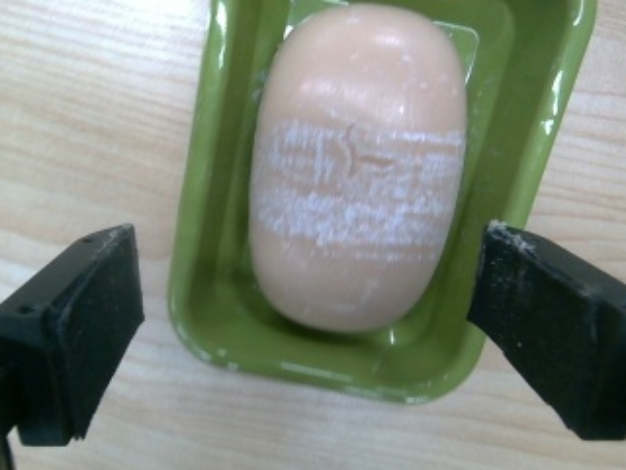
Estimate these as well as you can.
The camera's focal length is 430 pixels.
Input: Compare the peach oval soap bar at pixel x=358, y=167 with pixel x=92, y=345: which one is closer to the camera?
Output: Looks like pixel x=92, y=345.
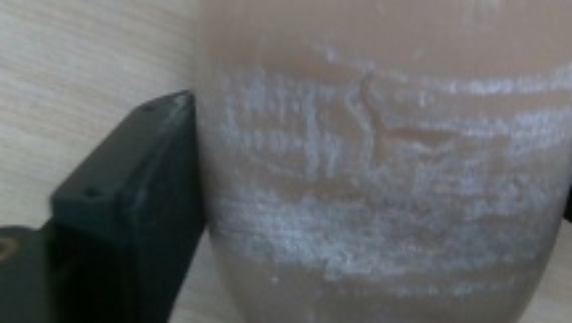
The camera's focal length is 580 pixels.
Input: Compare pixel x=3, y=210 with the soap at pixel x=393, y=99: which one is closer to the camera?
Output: Looks like the soap at pixel x=393, y=99.
